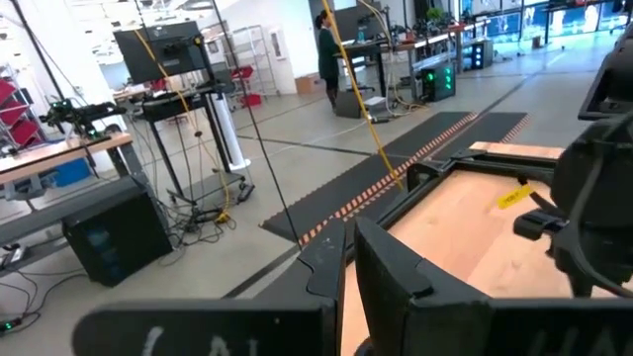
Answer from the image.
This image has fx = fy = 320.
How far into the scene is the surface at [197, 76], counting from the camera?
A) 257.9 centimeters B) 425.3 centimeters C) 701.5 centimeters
A)
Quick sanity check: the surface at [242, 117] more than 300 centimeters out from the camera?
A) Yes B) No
A)
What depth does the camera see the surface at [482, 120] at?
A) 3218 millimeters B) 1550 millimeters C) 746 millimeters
A)
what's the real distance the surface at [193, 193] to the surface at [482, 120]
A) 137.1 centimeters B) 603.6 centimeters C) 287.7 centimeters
C)
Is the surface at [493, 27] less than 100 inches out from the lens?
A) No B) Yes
A)
